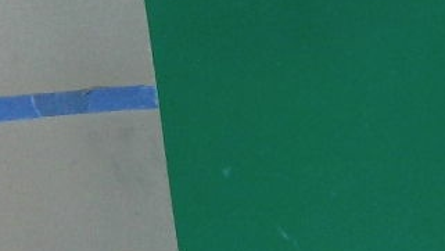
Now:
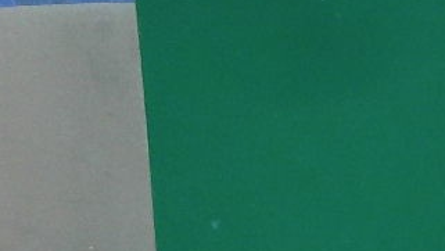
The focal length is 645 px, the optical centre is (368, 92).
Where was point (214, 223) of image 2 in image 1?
out of view
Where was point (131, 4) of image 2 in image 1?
[151, 110]
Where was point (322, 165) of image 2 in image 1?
out of view
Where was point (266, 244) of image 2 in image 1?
out of view
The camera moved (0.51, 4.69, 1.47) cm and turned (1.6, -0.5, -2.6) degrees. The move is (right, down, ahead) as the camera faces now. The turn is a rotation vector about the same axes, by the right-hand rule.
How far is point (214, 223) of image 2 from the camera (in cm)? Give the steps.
Same point in image 1: out of view, so can't triangulate
Depth by eye: about 19.5 cm
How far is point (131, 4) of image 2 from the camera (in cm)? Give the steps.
Same point in image 1: (151, 110)
Lens distortion: small
With the camera's turn undone = (151, 110) rotated by (-1.6, 0.5, 2.6) degrees = (156, 118)
Parallax in y = 118 - 4 = 114 px
Pixels from centre = 118 - 92 = 26 px
Depth = (focal length * move down - pixels from centre * move ahead) / parallax = (645 * 4.69 - 26 * 1.47) / 114 = (3025.05 - 38.22) / 114 = 2986.83 / 114 = 26.2 cm
